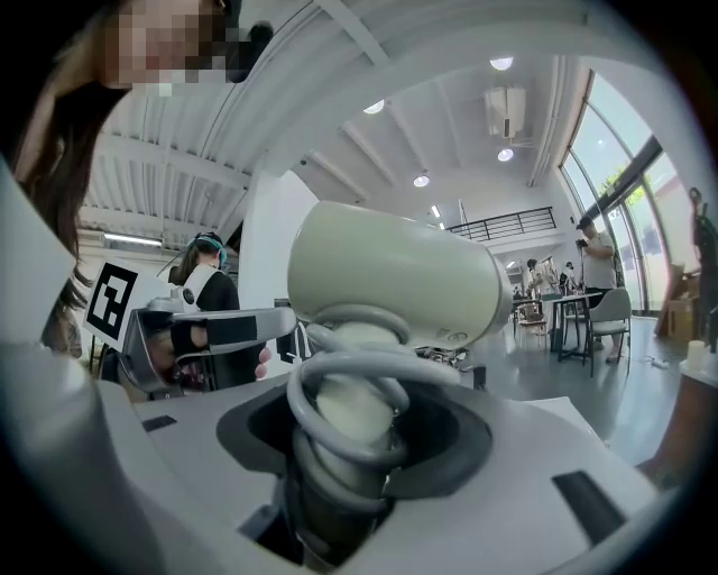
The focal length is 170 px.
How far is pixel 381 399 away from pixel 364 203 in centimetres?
749.6

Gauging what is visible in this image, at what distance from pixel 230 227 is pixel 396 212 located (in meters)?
5.584

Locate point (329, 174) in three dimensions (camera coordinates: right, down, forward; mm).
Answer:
(-839, -3819, 4875)

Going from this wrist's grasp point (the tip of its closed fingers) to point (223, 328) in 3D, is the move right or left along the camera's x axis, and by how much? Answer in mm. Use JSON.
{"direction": "left", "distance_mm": 103}

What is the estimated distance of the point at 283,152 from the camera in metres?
1.250

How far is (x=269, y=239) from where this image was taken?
140.3cm

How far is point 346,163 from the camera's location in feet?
15.542

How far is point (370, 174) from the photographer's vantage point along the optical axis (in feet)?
17.466

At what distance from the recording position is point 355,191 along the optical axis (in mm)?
5686

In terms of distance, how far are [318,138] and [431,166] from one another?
5477 millimetres

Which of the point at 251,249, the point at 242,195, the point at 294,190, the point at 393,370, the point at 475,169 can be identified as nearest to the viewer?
the point at 393,370

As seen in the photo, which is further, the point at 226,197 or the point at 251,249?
the point at 226,197

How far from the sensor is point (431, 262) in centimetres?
9.4

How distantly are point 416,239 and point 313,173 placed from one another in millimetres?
6060

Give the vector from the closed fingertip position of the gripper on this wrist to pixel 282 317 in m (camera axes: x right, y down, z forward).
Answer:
(-0.064, -0.028, 0.049)

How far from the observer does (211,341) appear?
0.113 metres

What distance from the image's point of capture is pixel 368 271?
0.091 m

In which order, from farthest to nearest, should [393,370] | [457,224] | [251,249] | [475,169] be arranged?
[457,224], [475,169], [251,249], [393,370]

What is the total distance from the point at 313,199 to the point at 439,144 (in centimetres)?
425.6

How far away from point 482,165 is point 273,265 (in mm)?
6899

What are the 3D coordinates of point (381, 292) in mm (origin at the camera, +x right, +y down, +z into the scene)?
(15, 1, 92)

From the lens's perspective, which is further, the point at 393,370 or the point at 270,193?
the point at 270,193

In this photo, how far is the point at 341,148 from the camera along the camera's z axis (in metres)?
4.215

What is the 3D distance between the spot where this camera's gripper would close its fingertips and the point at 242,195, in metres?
2.346

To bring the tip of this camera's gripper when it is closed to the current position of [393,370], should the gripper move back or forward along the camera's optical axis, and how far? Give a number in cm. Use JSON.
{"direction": "back", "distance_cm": 4.0}

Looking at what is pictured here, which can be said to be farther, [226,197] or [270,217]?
[226,197]

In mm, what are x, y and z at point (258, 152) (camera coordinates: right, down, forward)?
(-1007, -1454, 1330)
